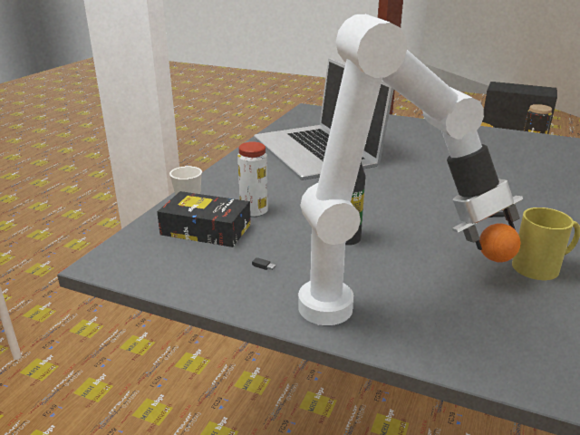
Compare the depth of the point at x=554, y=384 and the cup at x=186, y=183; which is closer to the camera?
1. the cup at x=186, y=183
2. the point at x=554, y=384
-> 2
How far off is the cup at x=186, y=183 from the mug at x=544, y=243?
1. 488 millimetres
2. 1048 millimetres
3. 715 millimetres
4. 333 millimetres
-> 3
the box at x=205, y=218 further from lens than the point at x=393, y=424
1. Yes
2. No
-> 2
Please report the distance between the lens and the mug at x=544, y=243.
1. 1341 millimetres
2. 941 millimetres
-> 2
